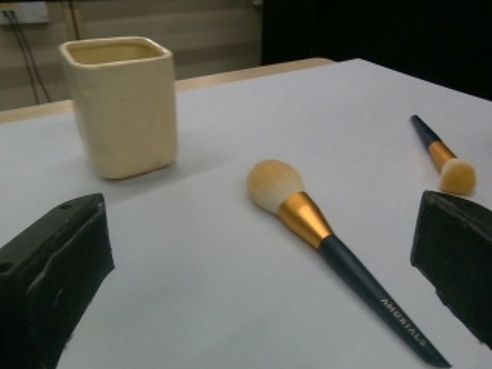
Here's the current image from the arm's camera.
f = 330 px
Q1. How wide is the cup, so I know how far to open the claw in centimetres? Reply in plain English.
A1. Just about 8.2 centimetres.

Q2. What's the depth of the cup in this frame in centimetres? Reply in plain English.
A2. 25.8 centimetres.

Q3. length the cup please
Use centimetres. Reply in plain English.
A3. It comes to about 13.3 centimetres.

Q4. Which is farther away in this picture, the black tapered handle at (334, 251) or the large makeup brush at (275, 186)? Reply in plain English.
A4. Probably the large makeup brush.

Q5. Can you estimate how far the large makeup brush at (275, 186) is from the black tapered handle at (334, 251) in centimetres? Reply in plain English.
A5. Around 7.0 centimetres.

